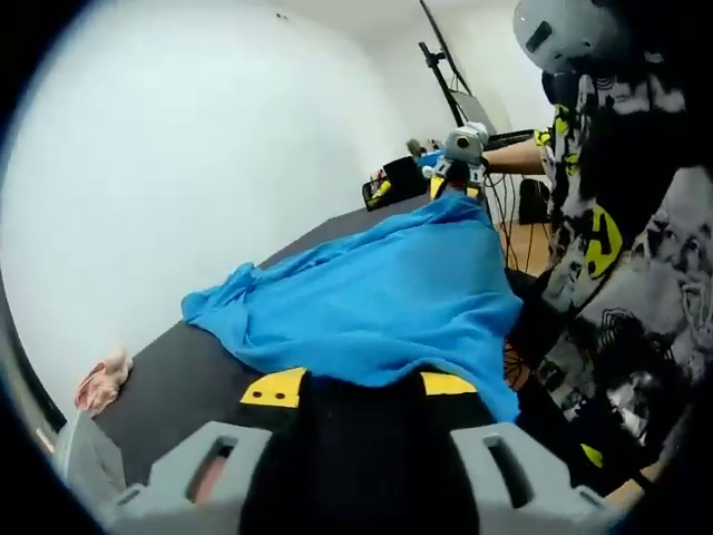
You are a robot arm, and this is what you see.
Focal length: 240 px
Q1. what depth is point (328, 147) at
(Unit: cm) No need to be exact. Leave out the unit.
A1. 113

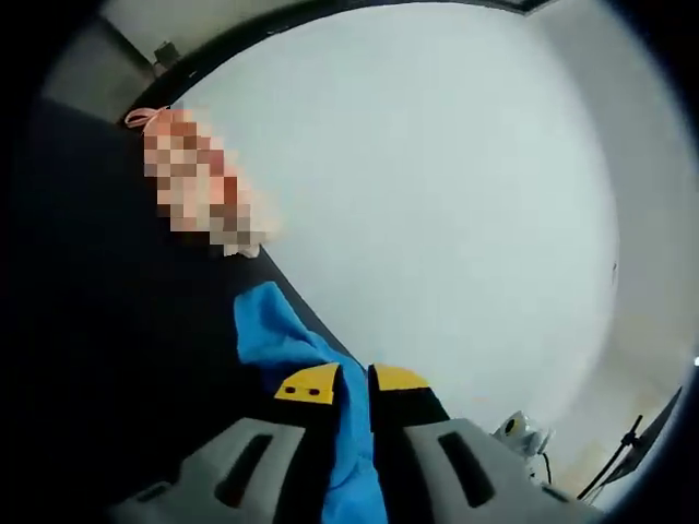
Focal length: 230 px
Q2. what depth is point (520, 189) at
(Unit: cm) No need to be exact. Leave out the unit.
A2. 46

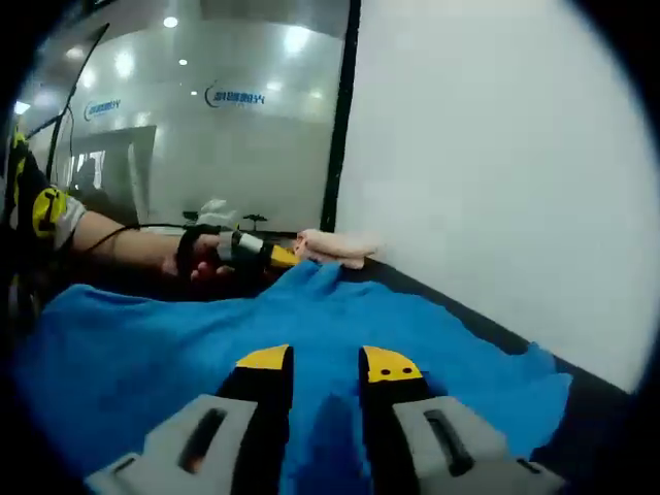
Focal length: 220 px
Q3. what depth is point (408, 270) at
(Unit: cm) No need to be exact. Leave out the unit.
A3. 50

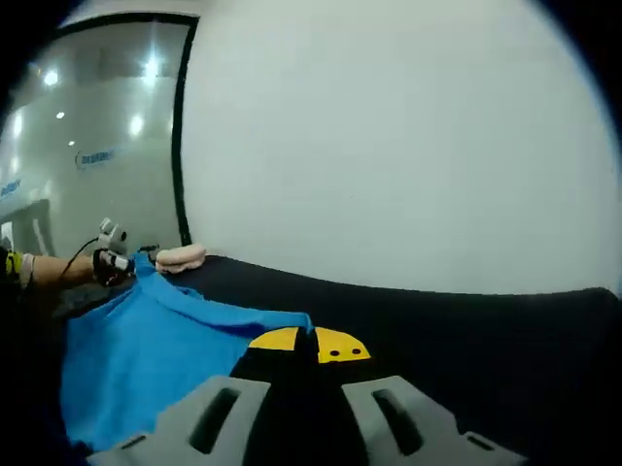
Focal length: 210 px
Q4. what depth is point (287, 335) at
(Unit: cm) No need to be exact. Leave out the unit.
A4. 10

